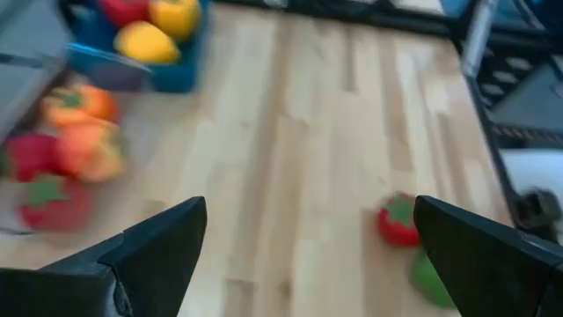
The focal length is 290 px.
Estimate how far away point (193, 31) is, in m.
0.527
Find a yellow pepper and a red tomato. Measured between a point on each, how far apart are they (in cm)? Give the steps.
Yellow pepper: at (174, 14), depth ≈ 48.2 cm
Red tomato: at (55, 210), depth ≈ 29.9 cm
Offset in the image plane ≈ 30.8 cm
Depth offset = 48.2 − 29.9 = 18.3 cm
Straight-line distance = √(offset in the image plane² + depth offset²) = √(30.8² + 18.3²) = 35.8 cm
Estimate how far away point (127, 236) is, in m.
0.073
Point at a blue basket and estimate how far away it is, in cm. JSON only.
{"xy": [172, 77], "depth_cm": 44.3}
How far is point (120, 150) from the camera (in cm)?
36.1
